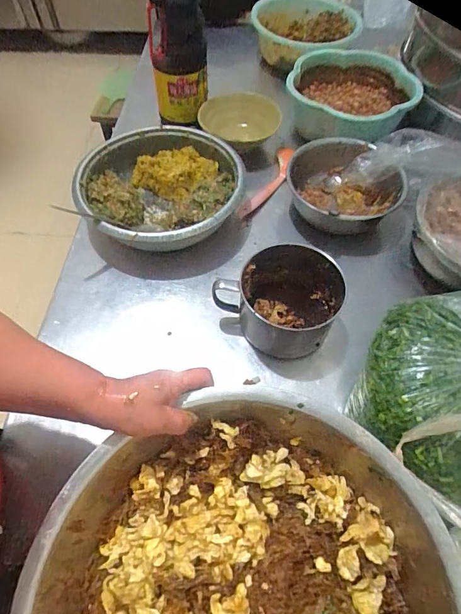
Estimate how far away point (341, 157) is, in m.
0.653
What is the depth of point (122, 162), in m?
0.643
